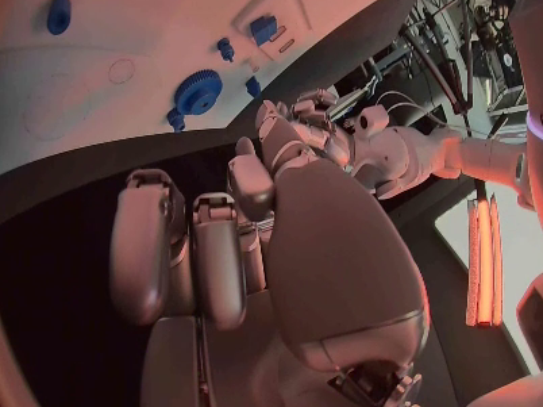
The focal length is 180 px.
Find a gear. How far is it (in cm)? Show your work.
Position in the image: (197, 95)
Edge pixels: (179, 112), (218, 73)
Size in pixels = sqrt((218 - 179)**2 + (112 - 73)**2) = 55 px
Actual size ~ 6.1 cm
Distance from the camera = focal length * actual size / size in pixels = 180 * 6.1 / 55 = 20.0 cm
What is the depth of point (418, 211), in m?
2.363
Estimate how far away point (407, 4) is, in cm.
31.5
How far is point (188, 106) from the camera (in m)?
0.187
